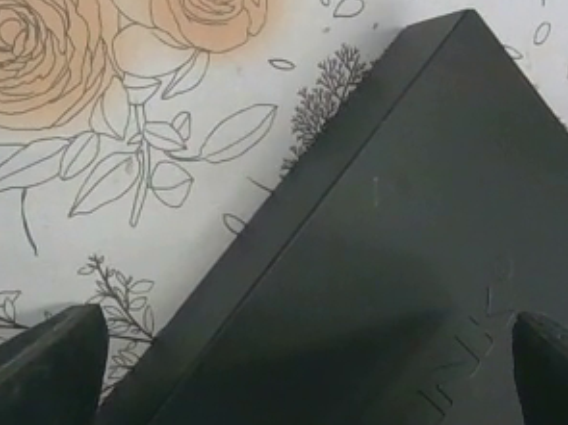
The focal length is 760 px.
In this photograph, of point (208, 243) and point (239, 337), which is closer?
point (239, 337)

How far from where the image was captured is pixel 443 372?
0.159 meters

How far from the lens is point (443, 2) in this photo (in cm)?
18.7

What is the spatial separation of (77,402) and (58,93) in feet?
0.194

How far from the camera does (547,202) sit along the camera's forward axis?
17.0 centimetres

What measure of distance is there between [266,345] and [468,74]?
0.071 metres

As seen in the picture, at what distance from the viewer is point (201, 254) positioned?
6.41 inches

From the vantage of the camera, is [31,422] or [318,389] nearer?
[31,422]

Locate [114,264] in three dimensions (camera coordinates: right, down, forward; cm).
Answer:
(-3.4, 1.1, 15.5)

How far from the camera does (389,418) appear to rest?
0.505ft

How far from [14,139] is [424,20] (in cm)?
9.2

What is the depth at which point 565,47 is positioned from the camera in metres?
0.205

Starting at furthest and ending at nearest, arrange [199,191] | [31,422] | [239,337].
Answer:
[199,191] → [239,337] → [31,422]

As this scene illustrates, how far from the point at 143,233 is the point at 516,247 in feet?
0.267

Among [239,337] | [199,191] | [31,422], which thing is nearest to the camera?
[31,422]

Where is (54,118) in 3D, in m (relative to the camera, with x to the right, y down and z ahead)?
(-0.044, -0.018, 0.149)

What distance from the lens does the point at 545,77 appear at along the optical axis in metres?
0.202

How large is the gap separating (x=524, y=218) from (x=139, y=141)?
0.085 m

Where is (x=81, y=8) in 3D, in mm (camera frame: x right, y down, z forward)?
(-39, -40, 150)

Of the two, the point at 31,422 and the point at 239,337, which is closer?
the point at 31,422

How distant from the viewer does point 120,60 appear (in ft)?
0.504

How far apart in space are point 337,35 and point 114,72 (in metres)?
0.052

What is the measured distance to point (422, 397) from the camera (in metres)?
0.157
